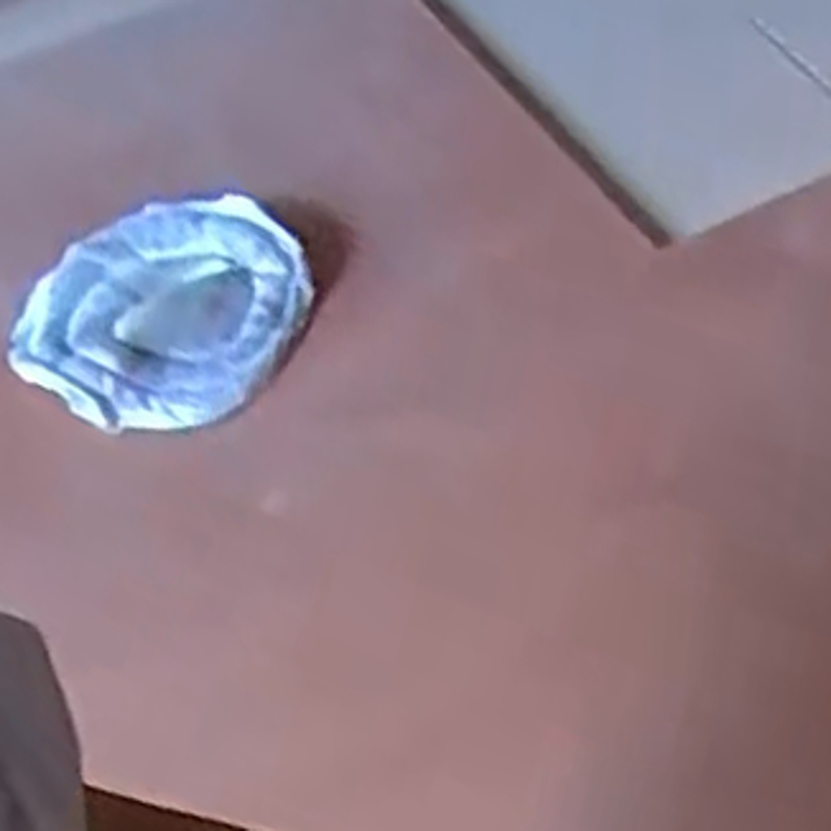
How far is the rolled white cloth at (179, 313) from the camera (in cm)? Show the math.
Endpoints: (15, 317), (309, 317)
True size ≈ 19.4 cm
Apparent size = 309 - 15 = 294 px
Focal length ≈ 1610 px
Distance from the camera = focal length × true size / apparent size = 1610 × 19.4 / 294 = 106.2 cm
